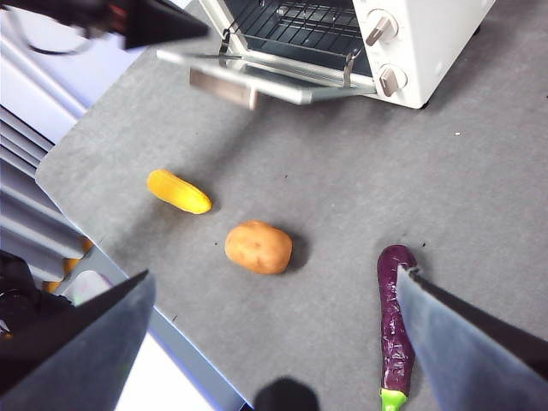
For the yellow corn cob, the width is 41 millimetres.
Weighing the eggplant against the yellow corn cob for camera distance, the nearer is the eggplant.
The eggplant at (x=396, y=330) and the yellow corn cob at (x=178, y=190) are 363 millimetres apart.
